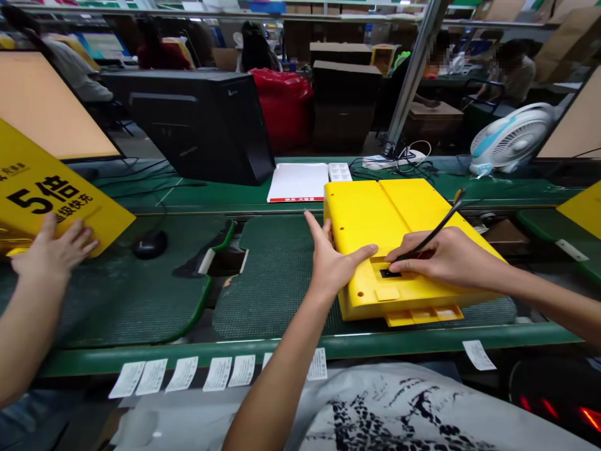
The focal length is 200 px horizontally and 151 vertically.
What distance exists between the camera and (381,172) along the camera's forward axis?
0.749 meters

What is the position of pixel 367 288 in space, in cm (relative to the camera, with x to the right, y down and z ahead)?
(8.3, 10.3, 23.8)

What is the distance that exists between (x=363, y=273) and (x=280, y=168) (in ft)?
2.293

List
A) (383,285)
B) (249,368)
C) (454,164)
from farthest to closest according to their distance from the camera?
(454,164) > (249,368) > (383,285)

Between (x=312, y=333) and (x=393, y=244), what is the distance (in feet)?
0.617

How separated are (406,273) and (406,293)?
0.051 meters

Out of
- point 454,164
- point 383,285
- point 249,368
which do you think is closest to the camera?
point 383,285

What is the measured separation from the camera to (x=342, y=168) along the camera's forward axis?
74.1 cm

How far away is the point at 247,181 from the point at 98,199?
0.358 metres

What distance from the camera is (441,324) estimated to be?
1.127 ft

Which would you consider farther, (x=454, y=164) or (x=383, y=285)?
(x=454, y=164)

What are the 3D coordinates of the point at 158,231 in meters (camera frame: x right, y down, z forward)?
(-0.370, 0.022, 0.591)

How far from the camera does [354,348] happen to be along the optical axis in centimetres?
32.6

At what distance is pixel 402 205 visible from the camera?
35.2 centimetres

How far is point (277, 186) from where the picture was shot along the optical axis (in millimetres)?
686

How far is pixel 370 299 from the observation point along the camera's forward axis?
22.9 centimetres

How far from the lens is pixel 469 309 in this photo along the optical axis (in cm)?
35.8

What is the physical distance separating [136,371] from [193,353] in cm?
8.1

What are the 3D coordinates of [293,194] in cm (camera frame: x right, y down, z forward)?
(-1.8, -13.1, 64.0)

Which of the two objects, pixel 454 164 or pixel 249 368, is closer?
pixel 249 368

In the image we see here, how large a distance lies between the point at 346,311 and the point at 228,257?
493 millimetres

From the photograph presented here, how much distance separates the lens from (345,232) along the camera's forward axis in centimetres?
31.9
